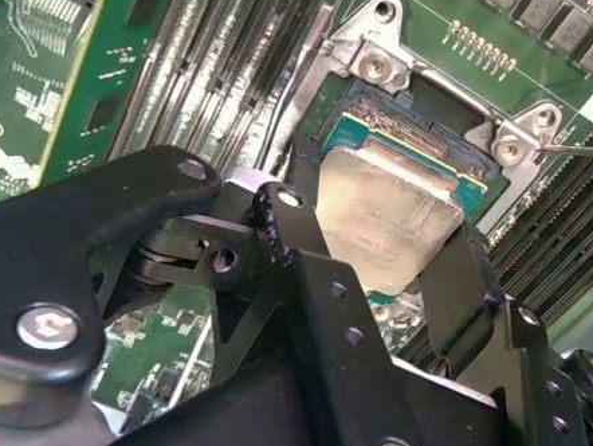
1. What depth does the camera see point (325, 3) at? Use a full sentence.
Point (325, 3) lies at roughly 14.0cm from the camera.
2. From where the camera sits, does point (287, 42) lie nearer than point (285, 207)? (yes/no)
No
3. Tell me if point (542, 438) is nearer to the camera than 3cm. (yes/no)
No
4. How far does point (48, 176) lie from the point of view of this shot? Use a full sentence.
From the viewpoint of this photo, point (48, 176) is 13.9cm away.
5. How far is point (91, 294) from where the picture was taken? Use a full sentence.
From where the picture was taken, point (91, 294) is about 7.0cm away.
6. How much distance separates the camera from point (258, 375)? Use a full sentence.
Seen from the camera, point (258, 375) lies at a depth of 7.3cm.
